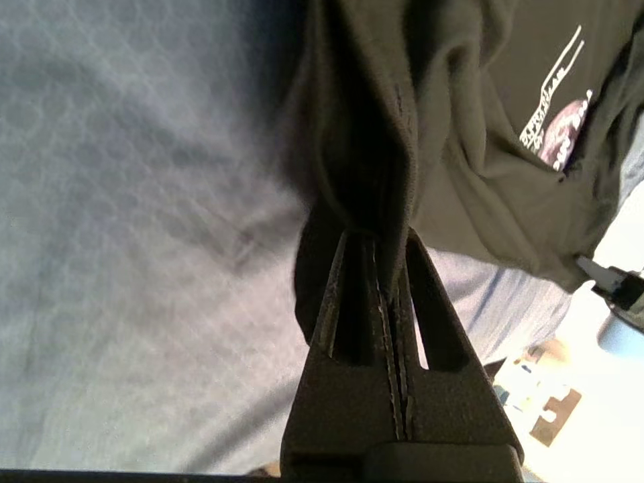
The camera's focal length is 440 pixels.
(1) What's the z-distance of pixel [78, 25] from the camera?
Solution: 0.104 m.
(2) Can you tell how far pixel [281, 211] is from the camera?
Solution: 0.182 m.
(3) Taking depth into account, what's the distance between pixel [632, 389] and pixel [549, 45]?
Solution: 1.594 m.
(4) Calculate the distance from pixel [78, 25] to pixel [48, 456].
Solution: 0.148 m.
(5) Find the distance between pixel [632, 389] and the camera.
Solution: 1.433 m.
